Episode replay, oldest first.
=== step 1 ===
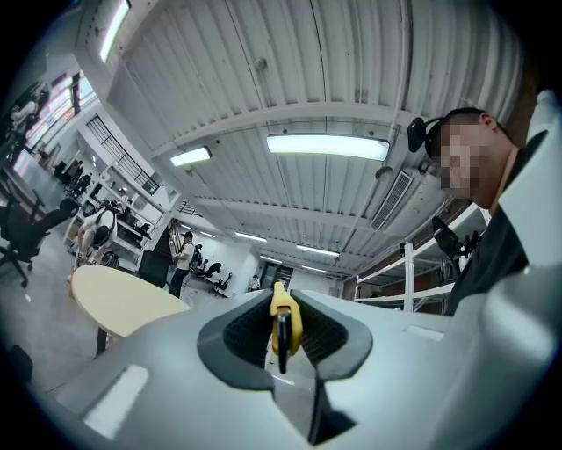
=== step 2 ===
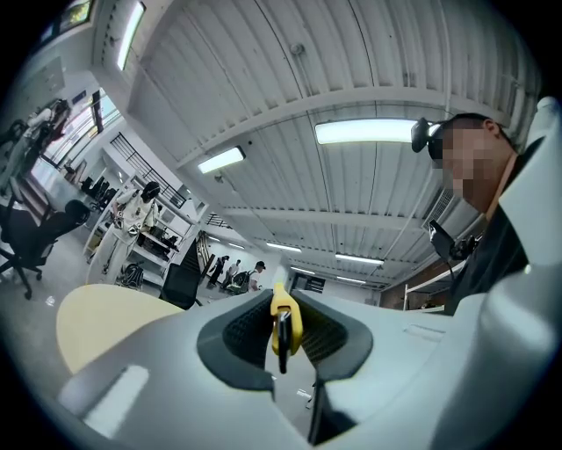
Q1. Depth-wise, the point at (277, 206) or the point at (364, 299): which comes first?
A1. point at (277, 206)

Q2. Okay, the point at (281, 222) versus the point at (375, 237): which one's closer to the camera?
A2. point at (375, 237)

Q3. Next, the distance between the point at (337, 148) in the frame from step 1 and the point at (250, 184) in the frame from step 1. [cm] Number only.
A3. 192

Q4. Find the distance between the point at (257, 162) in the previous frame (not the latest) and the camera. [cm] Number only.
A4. 205

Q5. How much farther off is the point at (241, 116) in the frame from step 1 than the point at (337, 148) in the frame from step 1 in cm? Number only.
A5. 20

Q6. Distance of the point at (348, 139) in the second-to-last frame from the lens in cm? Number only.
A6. 99

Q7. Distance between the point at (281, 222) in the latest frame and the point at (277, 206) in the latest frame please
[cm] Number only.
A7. 69

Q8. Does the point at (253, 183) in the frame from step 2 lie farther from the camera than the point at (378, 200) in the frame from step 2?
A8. Yes.

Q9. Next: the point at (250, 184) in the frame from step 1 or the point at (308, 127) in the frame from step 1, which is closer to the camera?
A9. point at (308, 127) in the frame from step 1

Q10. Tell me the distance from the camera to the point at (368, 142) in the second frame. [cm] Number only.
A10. 121

